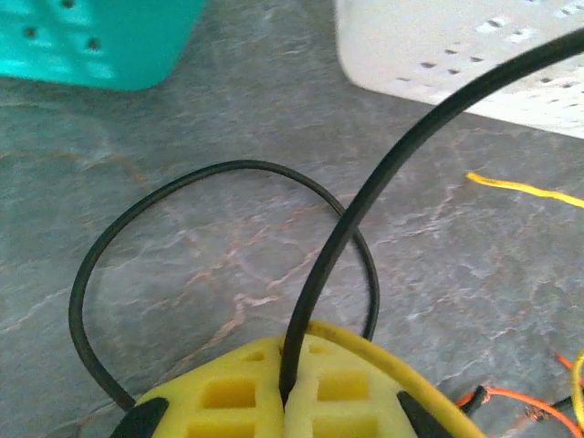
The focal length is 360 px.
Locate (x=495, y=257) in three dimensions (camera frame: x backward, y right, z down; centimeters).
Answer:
(-15.9, 9.3, 1.7)

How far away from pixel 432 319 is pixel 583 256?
101mm

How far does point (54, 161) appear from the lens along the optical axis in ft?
0.363

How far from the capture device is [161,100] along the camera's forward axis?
0.127 m

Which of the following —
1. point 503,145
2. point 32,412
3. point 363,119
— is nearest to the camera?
point 32,412

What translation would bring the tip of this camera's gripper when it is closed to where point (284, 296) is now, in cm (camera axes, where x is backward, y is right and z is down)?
(-3.0, -0.2, -0.9)

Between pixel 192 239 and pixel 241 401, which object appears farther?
pixel 192 239

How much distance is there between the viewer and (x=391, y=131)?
0.158m

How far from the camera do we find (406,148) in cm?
6.2

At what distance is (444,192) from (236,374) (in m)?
0.127

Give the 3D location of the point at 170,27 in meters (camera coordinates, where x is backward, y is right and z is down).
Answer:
(-0.085, -0.028, -0.046)

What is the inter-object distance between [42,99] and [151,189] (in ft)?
0.146

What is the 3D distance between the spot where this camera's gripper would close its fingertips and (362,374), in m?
0.028

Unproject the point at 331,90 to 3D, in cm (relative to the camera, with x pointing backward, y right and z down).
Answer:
(-15.3, 1.9, -5.5)

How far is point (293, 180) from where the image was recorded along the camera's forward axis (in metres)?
0.136

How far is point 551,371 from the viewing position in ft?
0.502

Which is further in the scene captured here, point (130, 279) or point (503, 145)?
point (503, 145)

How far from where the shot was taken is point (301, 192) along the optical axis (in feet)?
0.446

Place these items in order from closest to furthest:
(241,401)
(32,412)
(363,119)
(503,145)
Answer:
1. (241,401)
2. (32,412)
3. (363,119)
4. (503,145)

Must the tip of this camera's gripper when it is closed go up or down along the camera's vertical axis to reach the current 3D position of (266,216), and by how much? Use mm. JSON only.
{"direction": "up", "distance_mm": 36}

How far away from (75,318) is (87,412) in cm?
2.6

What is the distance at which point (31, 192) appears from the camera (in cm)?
10.6

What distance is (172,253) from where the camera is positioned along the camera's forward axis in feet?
0.377

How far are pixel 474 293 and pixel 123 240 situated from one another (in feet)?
0.451

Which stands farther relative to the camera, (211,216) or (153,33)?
(211,216)

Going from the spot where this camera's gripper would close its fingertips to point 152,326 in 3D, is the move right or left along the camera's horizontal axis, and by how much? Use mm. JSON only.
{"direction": "left", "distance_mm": 42}

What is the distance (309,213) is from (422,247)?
0.166 feet
